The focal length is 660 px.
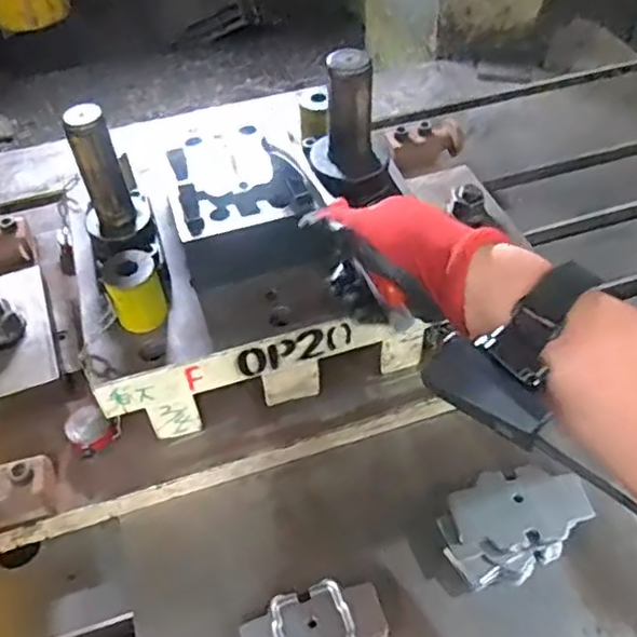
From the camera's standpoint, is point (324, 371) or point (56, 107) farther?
point (56, 107)

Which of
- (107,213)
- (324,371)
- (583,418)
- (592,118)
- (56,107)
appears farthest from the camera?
(56,107)

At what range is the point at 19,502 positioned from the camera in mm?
523

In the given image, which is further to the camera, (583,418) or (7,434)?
(7,434)

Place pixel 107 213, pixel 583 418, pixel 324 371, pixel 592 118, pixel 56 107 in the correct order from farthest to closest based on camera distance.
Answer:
1. pixel 56 107
2. pixel 592 118
3. pixel 324 371
4. pixel 107 213
5. pixel 583 418

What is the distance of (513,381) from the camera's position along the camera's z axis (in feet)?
1.136

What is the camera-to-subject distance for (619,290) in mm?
777

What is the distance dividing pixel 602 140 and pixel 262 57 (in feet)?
3.073

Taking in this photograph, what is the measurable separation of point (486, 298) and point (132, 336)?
0.291 meters

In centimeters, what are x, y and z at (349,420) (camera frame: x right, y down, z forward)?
(2.8, 9.3, 59.9)

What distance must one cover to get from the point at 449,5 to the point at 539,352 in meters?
0.878

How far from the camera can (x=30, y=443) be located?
576 millimetres

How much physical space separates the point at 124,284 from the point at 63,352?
0.587ft

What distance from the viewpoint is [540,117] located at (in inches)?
39.47

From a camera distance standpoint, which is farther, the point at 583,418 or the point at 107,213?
the point at 107,213

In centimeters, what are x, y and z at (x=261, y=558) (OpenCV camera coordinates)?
(-4.7, 19.8, 54.4)

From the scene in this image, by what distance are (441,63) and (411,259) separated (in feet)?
2.595

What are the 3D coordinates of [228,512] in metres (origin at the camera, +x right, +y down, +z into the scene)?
(-0.078, 0.167, 0.570)

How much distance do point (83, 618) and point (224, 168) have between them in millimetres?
383

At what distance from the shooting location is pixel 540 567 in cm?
53.4

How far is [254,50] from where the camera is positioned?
1694mm

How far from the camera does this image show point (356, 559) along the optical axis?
1.762 ft

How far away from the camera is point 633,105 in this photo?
101.7 cm
